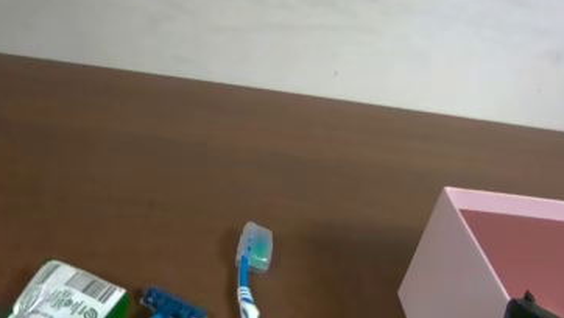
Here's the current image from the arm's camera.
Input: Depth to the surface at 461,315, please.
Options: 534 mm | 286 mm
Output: 286 mm
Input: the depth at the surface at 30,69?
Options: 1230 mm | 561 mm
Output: 561 mm
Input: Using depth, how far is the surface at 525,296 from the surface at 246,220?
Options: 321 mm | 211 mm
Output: 211 mm
